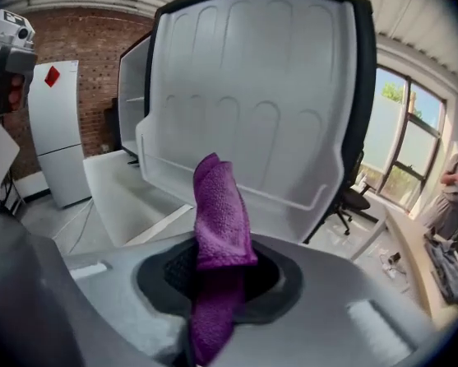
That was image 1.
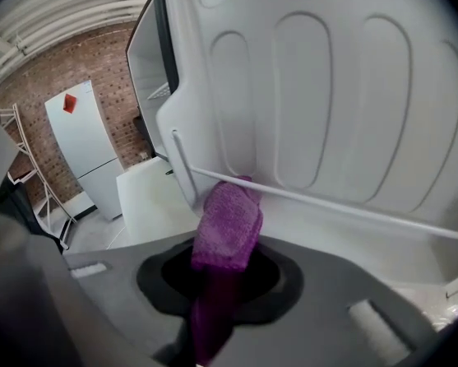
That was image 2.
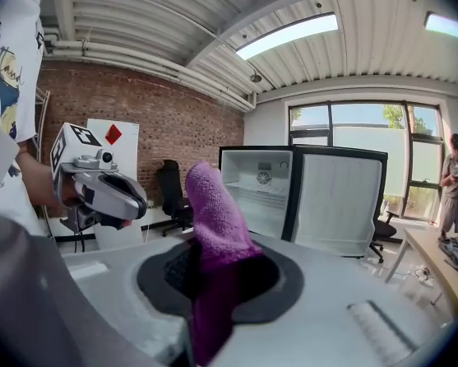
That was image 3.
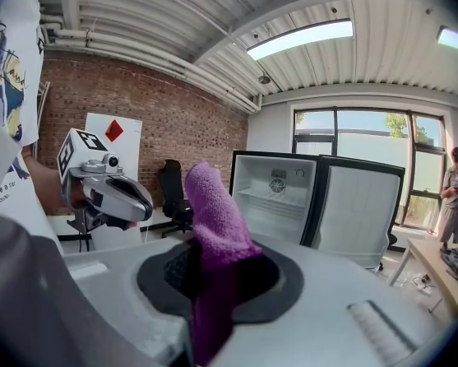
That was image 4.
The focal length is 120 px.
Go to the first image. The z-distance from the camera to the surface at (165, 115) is 204 millimeters.
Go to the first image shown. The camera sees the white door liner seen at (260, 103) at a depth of 147 millimeters.
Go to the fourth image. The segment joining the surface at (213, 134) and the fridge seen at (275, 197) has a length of 1996 millimeters.
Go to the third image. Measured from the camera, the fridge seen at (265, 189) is 593 millimeters away.
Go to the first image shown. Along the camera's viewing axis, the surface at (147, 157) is 218 millimeters out.
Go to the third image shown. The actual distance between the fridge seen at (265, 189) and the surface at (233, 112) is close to 2636 millimeters.
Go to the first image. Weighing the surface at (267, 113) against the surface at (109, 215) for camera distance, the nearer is the surface at (267, 113).
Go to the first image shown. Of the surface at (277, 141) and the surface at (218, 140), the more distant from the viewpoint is the surface at (218, 140).
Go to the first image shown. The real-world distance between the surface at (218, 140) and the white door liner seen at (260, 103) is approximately 83 millimeters.
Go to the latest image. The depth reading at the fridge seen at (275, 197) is 574 millimeters.
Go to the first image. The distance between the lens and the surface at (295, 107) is 135 millimeters.
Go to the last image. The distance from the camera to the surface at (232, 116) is 2477 millimeters.
